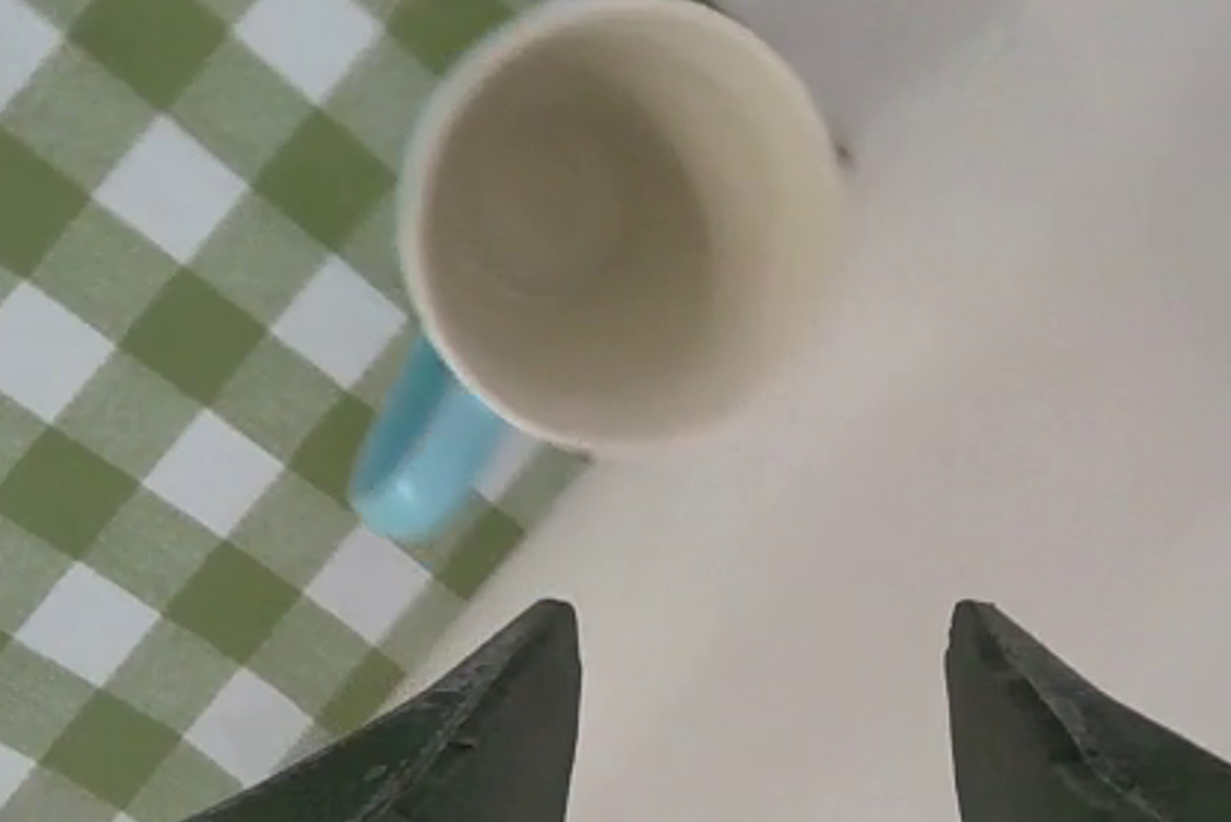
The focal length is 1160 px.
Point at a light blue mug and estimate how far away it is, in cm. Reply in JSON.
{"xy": [624, 179], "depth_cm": 30.9}
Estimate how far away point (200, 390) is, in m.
0.29
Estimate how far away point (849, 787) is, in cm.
39.3
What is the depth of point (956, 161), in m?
0.34
